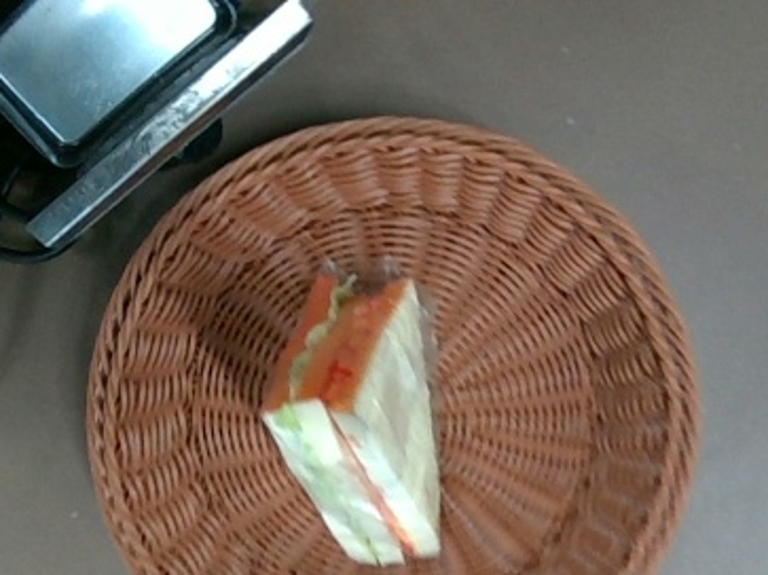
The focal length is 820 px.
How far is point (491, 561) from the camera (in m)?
0.444
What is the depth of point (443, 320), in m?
0.421
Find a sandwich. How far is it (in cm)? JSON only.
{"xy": [358, 425], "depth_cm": 31.8}
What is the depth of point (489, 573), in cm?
44.6
